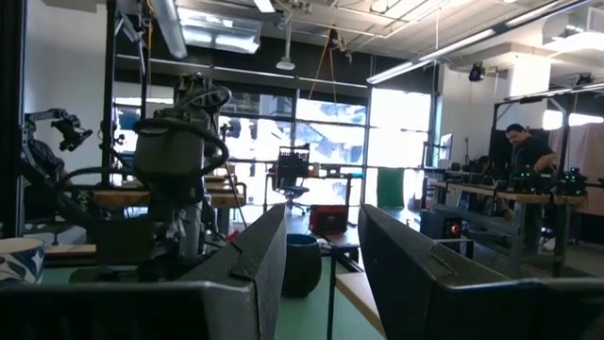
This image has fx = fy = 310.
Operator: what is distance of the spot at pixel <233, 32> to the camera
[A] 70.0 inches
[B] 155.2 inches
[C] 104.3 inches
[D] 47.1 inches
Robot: B
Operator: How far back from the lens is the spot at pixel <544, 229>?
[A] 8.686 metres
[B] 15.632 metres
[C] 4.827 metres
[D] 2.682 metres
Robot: D
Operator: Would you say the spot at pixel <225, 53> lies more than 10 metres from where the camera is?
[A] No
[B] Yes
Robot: A
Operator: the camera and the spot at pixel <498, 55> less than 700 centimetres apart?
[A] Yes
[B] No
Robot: A
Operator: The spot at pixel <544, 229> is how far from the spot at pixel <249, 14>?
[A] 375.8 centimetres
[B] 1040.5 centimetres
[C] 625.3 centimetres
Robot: A
